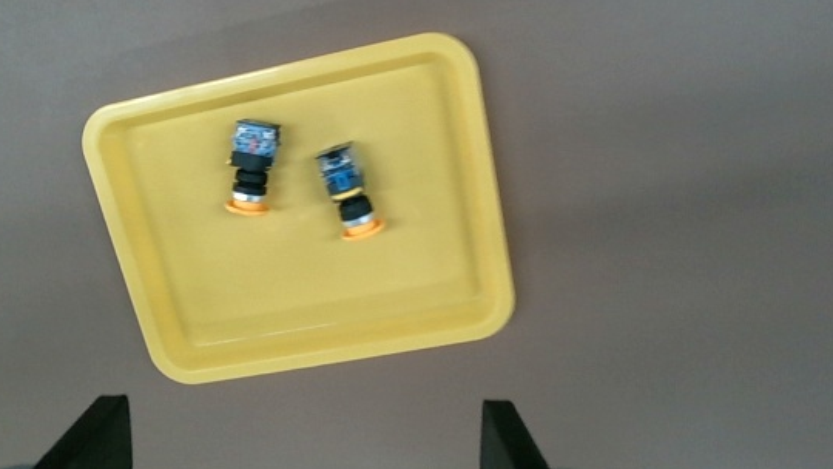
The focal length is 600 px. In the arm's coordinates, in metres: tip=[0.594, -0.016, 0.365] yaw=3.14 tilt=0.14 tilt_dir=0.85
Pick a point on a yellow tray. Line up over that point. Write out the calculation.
Yellow tray: pixel (236, 295)
Going straight down, the gripper lands at: (374, 172)
Gap right in the picture ≈ -0.131 m
Gap up in the picture ≈ -0.118 m
Picture right, in the arm's axes = (cos(yaw), sin(yaw)) = (cos(3.14), sin(3.14)) = (-1.000, 0.002)
Picture up, in the arm's axes = (-sin(yaw), cos(yaw)) = (-0.002, -1.000)
Move = gap right × picture right + gap up × picture up = -0.131 × (-1.000, 0.002) + (-0.118) × (-0.002, -1.000) = (0.131, 0.118) m
New position = tip + move = (0.594, -0.016) + (0.131, 0.118) = (0.725, 0.102) m
Length of the move = √(0.131² + 0.118²) = 0.176 m
Lined up already (within 0.02 m)? 0.176 ≥ 0.02, so no
